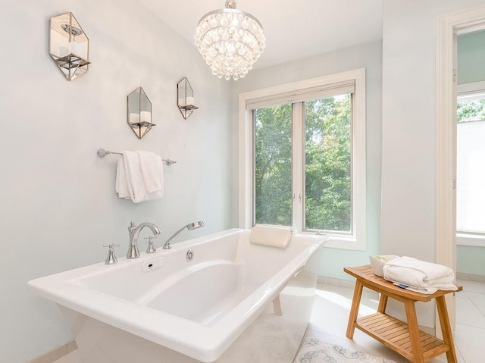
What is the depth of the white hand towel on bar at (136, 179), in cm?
178.3
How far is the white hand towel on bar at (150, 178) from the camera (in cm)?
190.2
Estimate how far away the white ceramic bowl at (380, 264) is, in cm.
165.8
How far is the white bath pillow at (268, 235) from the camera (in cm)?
223.6
